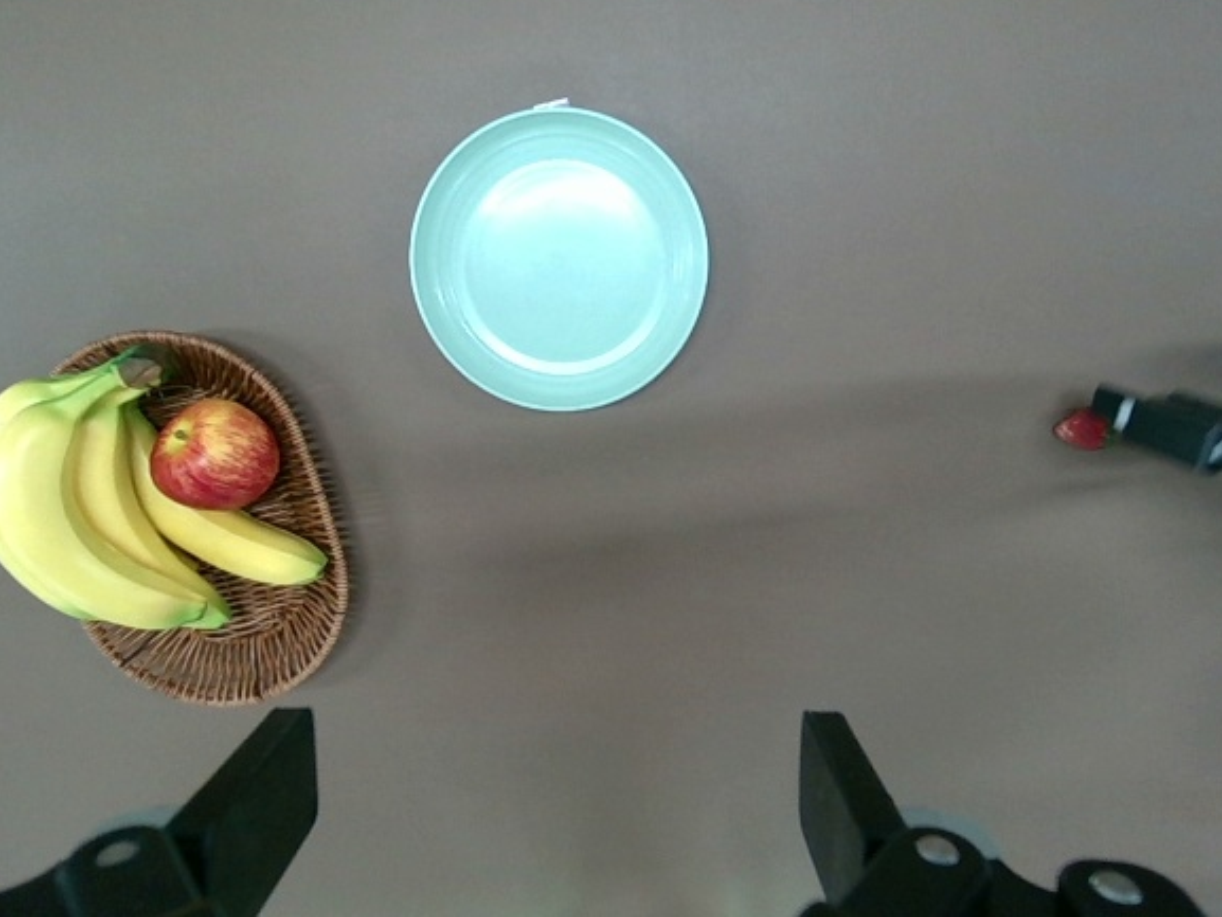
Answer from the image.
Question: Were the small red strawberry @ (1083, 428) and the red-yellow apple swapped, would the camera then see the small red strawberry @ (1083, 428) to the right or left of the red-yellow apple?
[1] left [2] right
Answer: [1]

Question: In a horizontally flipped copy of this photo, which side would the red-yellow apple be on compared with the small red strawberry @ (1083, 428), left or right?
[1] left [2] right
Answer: [2]

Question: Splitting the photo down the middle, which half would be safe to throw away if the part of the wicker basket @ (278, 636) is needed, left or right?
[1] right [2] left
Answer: [1]

